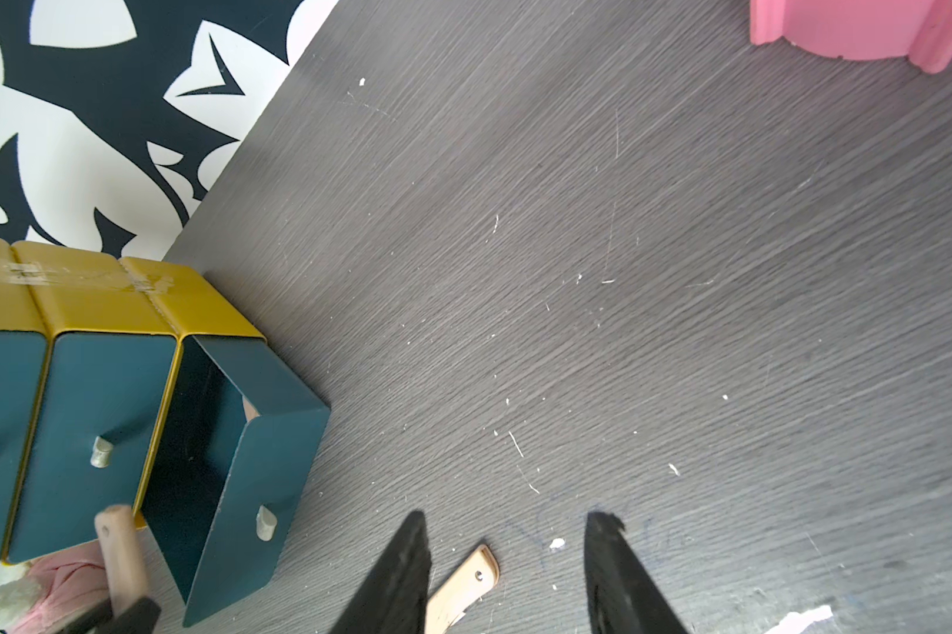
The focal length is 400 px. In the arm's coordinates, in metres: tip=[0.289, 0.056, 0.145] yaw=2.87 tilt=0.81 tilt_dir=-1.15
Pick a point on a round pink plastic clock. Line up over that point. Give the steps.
Round pink plastic clock: pixel (855, 3)
Where the gripper would land: (664, 439)
Gap right in the image ≈ 0.086 m
Gap up in the image ≈ 0.166 m
Image right, in the arm's axes = (cos(yaw), sin(yaw)) = (cos(2.87), sin(2.87)) = (-0.963, 0.268)
Image up, in the arm's axes = (-sin(yaw), cos(yaw)) = (-0.268, -0.963)
Move = gap right × image right + gap up × image up = 0.086 × (-0.963, 0.268) + 0.166 × (-0.268, -0.963) = (-0.127, -0.137) m
New position = tip + move = (0.289, 0.056) + (-0.127, -0.137) = (0.162, -0.081) m
Distance to move = √((-0.127)² + (-0.137)²) = 0.187 m
Lined up to begin with (within 0.02 m)? 0.187 ≥ 0.02, so no
